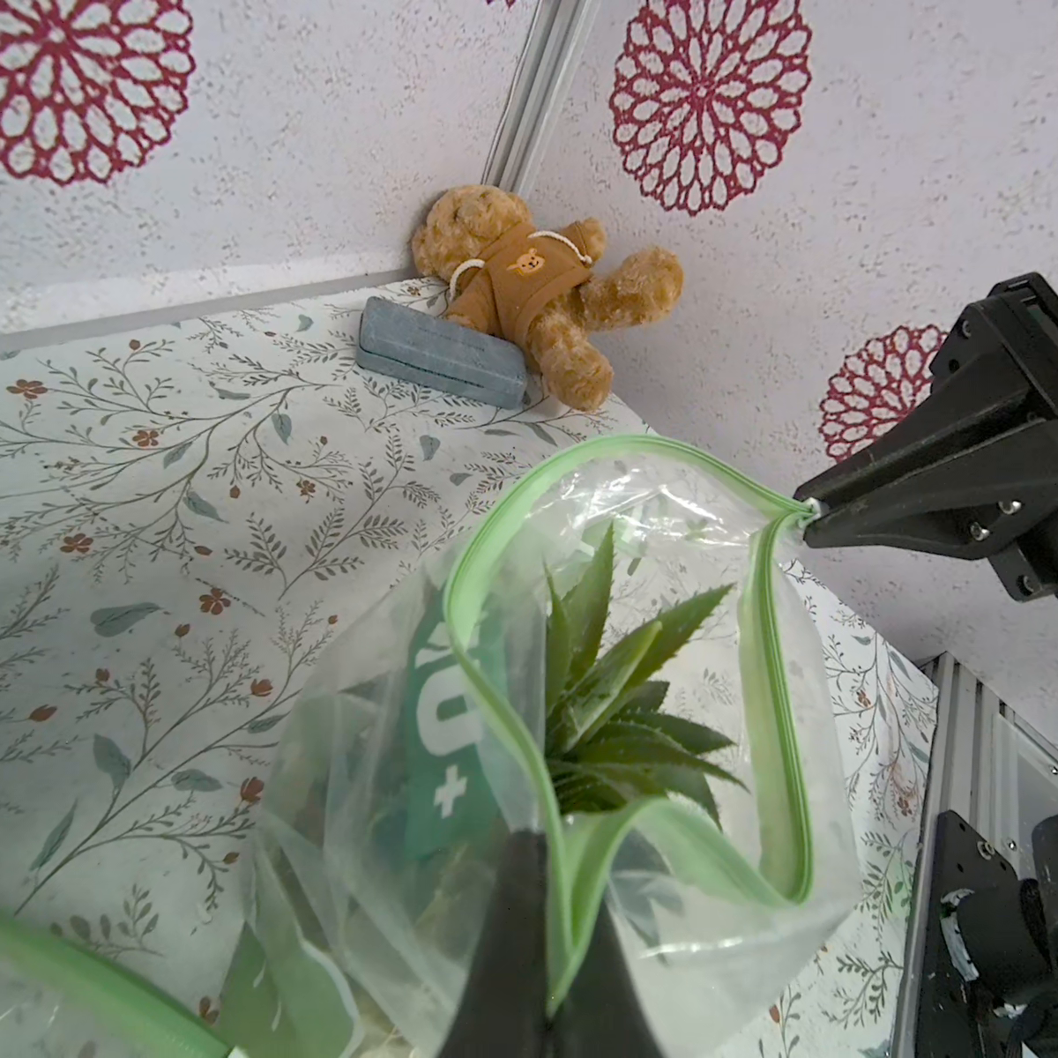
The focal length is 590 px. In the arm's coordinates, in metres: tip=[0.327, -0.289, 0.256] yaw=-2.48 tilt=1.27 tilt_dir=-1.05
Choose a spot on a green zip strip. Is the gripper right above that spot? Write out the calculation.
Green zip strip: at (122, 1001)
Where the gripper would land: (335, 1038)
Gap right in the image ~ -0.086 m
Gap up in the image ~ 0.007 m
Image right, in the arm's axes = (cos(yaw), sin(yaw)) = (cos(-2.48), sin(-2.48)) = (-0.789, -0.614)
Image up, in the arm's axes = (-sin(yaw), cos(yaw)) = (0.614, -0.789)
Move = gap right * image right + gap up * image up = -0.086 * (-0.789, -0.614) + 0.007 * (0.614, -0.789) = (0.072, 0.047) m
Goal = tip + move = (0.327, -0.289) + (0.072, 0.047) = (0.399, -0.242) m
Length of the move = sqrt(0.072**2 + 0.047**2) = 0.086 m
Lined up (within 0.02 m)? 0.086 >= 0.02, so no
